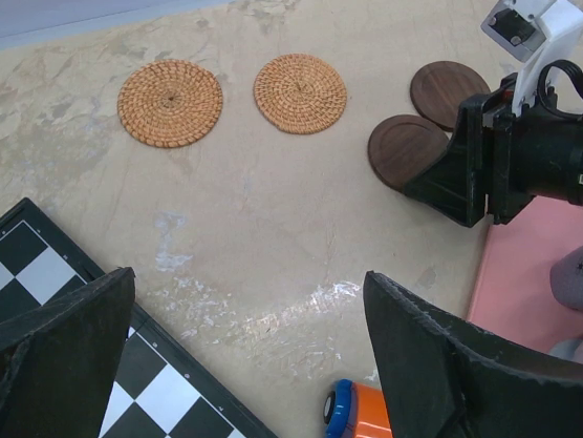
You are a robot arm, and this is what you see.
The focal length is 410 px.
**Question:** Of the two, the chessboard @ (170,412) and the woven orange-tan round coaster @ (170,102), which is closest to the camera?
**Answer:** the chessboard

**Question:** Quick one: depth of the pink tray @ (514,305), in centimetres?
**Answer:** 36.8 cm

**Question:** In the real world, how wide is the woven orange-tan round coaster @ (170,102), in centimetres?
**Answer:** 10.6 cm

